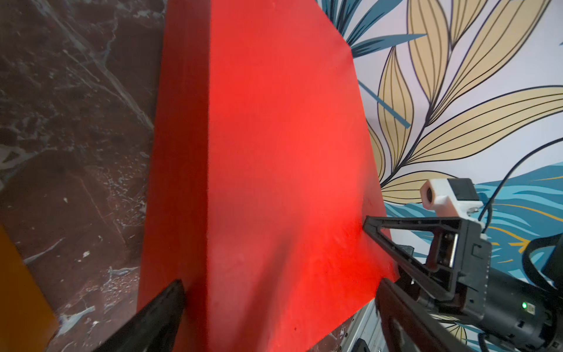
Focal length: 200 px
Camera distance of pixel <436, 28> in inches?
11.8 inches
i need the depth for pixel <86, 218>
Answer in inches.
7.5 inches
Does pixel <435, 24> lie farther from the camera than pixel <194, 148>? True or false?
true
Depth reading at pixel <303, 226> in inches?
5.4 inches
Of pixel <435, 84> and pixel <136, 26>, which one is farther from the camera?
pixel <435, 84>
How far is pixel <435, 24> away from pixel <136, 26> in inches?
16.6 inches
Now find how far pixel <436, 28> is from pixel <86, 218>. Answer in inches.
19.8 inches
